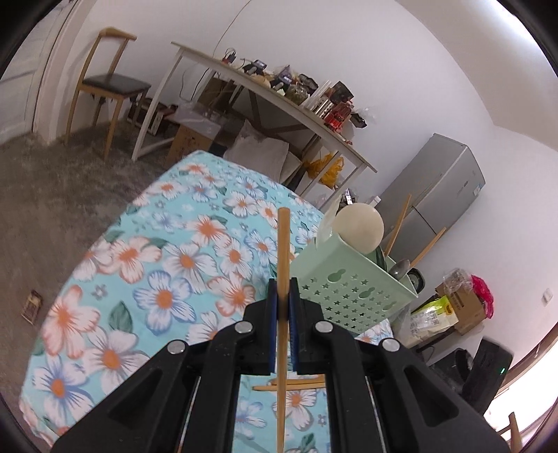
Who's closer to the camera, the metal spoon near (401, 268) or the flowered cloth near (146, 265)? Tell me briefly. The flowered cloth, it seems.
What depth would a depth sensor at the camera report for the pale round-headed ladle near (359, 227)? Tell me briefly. Around 8.4 inches.
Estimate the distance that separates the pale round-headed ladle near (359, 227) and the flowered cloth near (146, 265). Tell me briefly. That's roughly 8.9 inches.
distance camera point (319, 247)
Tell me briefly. I'd estimate 9.4 inches.
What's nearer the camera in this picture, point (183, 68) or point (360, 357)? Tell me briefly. Looks like point (360, 357).
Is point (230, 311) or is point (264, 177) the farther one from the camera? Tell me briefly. point (264, 177)
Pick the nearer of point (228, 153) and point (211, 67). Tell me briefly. Looks like point (211, 67).
